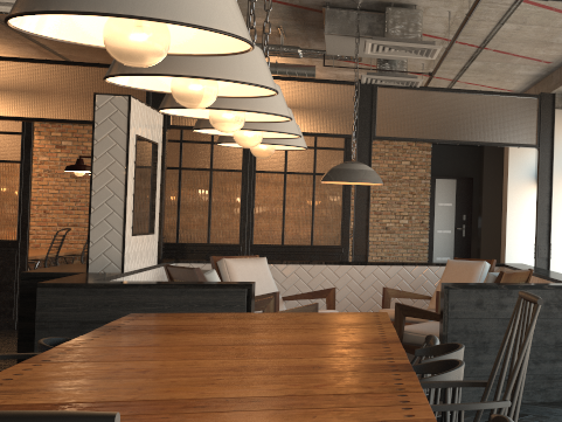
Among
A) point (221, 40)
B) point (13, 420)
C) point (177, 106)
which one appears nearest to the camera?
point (13, 420)

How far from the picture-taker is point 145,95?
36.5ft

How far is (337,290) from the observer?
10253 millimetres

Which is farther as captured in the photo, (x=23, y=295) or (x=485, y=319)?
(x=23, y=295)

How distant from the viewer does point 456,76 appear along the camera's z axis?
12.6 meters

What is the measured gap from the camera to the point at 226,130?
317 cm

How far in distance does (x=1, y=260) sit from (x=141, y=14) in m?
10.9

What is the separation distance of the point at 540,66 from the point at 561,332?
5207 millimetres

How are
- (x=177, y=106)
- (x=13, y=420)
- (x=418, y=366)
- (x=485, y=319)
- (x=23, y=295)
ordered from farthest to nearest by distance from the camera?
1. (x=23, y=295)
2. (x=485, y=319)
3. (x=418, y=366)
4. (x=177, y=106)
5. (x=13, y=420)

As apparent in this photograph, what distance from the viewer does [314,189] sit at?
12.1m

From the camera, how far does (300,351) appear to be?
3689 mm

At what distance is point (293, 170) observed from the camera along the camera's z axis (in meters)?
12.1

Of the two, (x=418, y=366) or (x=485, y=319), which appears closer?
(x=418, y=366)

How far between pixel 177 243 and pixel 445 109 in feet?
10.9

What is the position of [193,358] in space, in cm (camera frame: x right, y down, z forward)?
(-26, 48, 358)

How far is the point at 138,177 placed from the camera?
8.49 metres

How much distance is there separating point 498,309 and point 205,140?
19.7 ft

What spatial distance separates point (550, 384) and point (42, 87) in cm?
639

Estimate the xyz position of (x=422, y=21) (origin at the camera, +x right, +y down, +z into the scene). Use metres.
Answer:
(1.12, -1.62, 8.55)

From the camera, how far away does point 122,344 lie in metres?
4.00

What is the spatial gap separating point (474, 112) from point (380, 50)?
2.48 metres

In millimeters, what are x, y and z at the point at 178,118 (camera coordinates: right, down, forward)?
(-951, -936, 11108)

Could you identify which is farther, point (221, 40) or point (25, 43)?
point (25, 43)
